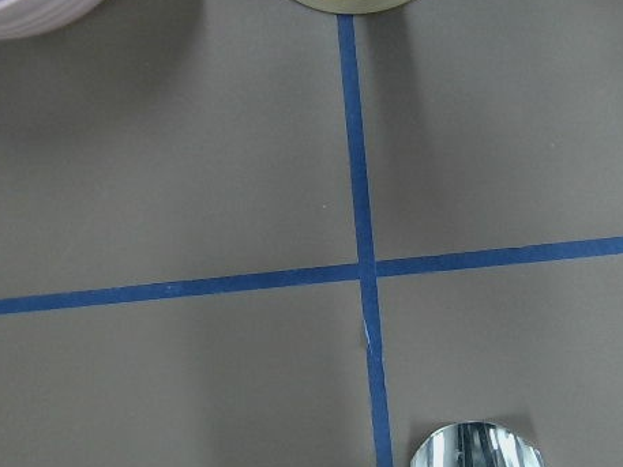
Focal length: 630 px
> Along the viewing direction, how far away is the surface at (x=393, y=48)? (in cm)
38.9
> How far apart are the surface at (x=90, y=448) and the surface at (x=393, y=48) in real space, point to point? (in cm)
31.0
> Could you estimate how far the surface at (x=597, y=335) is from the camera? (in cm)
35.1
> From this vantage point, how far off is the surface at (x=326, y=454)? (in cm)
37.1
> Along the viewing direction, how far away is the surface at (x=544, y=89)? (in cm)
37.0
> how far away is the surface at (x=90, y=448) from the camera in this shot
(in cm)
39.7
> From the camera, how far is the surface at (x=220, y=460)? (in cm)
38.2
